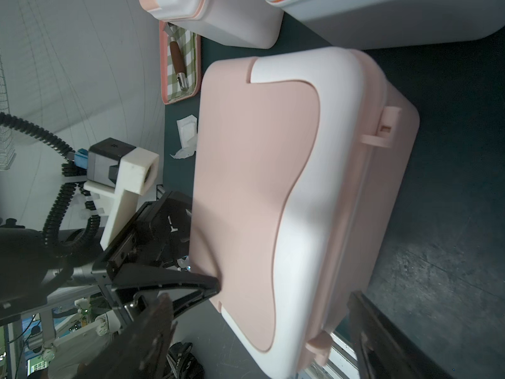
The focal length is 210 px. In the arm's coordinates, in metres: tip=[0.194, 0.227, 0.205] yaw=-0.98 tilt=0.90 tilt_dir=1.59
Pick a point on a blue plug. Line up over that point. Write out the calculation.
Blue plug: at (80, 157)
Where the gripper would land: (316, 273)
Gap right in the image ~ -0.173 m
Gap up in the image ~ 0.071 m
Image right, in the arm's axes = (cos(yaw), sin(yaw)) = (cos(-0.98), sin(-0.98)) = (0.557, -0.830)
Image up, in the arm's axes = (-sin(yaw), cos(yaw)) = (0.830, 0.557)
Move = gap right * image right + gap up * image up = -0.173 * (0.557, -0.830) + 0.071 * (0.830, 0.557) = (-0.037, 0.183) m
Target = tip + move = (0.194, 0.227) + (-0.037, 0.183) = (0.157, 0.410) m
Distance to move = sqrt((-0.037)**2 + 0.183**2) = 0.187 m
Already lined up (within 0.02 m)? 0.187 >= 0.02, so no
